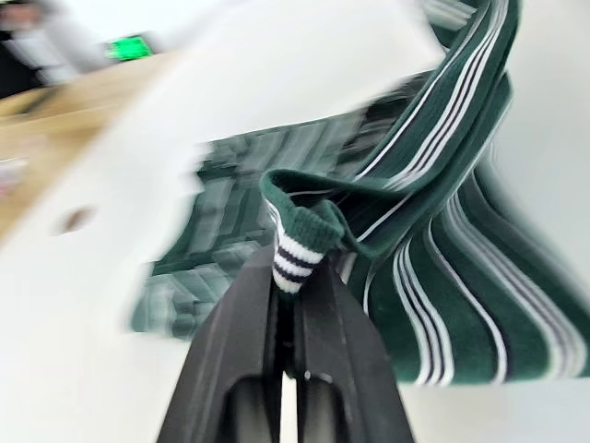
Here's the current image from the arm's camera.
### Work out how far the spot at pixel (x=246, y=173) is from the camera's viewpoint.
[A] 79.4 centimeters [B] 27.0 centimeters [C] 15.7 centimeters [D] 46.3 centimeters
B

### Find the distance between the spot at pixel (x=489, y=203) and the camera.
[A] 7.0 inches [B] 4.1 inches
A

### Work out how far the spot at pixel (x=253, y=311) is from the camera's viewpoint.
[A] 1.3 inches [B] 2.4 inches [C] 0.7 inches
B

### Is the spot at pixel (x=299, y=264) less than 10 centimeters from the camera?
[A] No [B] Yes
B

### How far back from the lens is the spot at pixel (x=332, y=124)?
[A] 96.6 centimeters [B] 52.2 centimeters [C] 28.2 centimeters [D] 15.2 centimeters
C

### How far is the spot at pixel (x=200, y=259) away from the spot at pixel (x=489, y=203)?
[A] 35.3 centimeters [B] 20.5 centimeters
B

